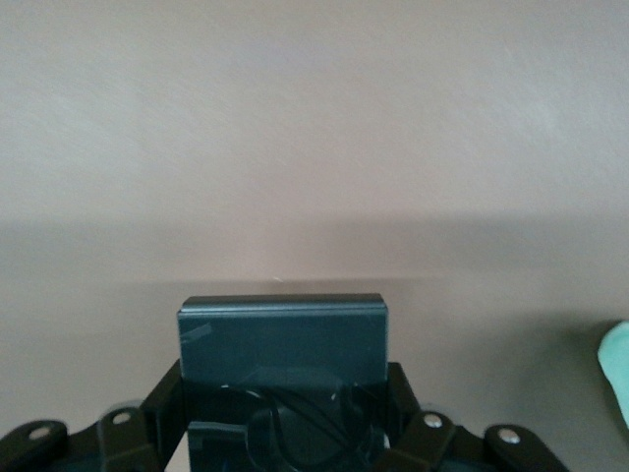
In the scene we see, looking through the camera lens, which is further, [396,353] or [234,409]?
[396,353]

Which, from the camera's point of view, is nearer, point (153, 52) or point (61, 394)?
point (153, 52)

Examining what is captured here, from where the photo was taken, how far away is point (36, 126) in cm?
19.4

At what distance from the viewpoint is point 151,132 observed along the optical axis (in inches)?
7.70

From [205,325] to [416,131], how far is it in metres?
0.14

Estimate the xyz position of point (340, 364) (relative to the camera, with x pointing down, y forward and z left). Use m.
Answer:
(0.045, 0.135, -0.008)

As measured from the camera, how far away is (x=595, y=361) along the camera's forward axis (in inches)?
8.61

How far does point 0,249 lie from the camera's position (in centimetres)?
20.4

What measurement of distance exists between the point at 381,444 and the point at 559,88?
7.58 inches

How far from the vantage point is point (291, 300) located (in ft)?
0.45

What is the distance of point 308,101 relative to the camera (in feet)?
0.64

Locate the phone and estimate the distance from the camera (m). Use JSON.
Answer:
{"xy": [282, 335], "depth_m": 0.133}

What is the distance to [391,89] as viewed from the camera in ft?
0.64

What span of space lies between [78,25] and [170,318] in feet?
0.51

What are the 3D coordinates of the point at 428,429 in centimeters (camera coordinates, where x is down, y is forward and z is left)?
(5.3, 10.5, -3.1)

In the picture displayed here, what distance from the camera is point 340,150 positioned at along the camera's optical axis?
7.82 inches

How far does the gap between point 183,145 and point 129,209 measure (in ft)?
0.15

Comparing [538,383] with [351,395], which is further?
[538,383]
